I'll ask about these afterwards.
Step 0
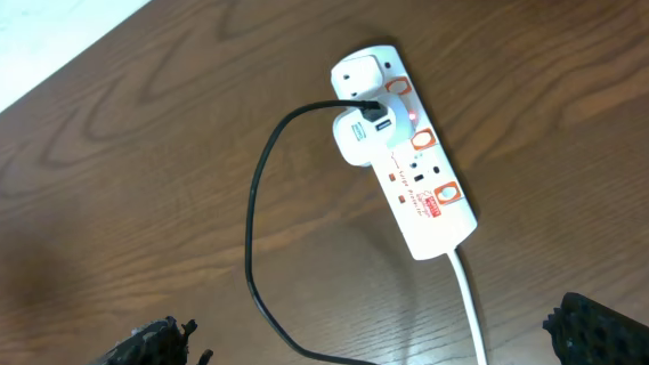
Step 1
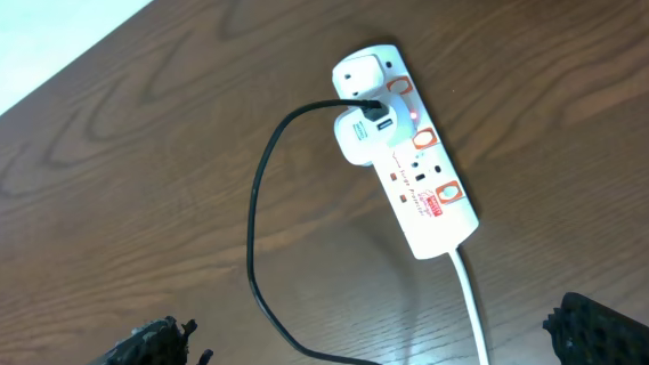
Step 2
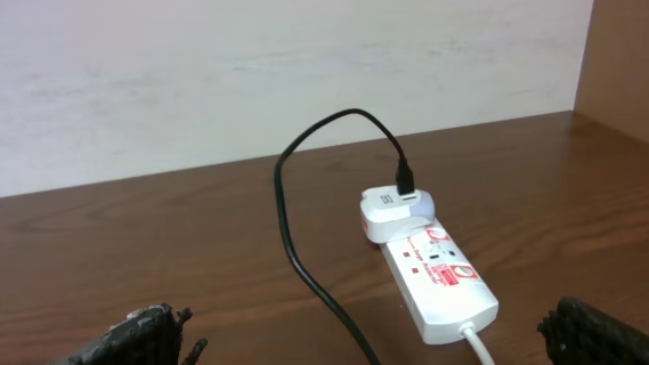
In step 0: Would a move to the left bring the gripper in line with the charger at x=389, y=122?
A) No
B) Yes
A
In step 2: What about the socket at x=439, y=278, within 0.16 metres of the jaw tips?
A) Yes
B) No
B
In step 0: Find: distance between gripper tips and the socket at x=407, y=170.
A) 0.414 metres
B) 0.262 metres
B
